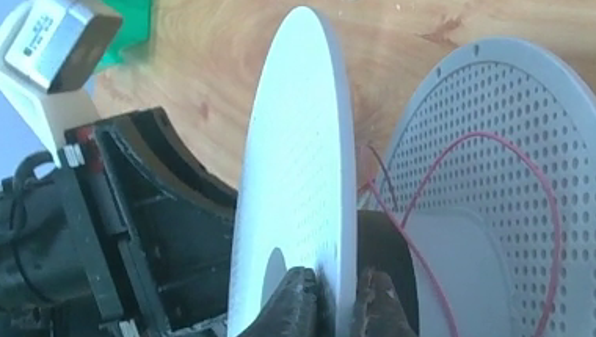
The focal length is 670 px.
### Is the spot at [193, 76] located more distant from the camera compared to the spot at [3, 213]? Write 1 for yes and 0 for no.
1

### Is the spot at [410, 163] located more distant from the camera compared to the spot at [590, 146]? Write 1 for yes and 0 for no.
1

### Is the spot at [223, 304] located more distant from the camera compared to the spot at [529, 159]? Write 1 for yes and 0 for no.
1

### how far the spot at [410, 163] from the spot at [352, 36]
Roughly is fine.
106 millimetres.

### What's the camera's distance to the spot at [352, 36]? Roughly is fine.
337 millimetres.

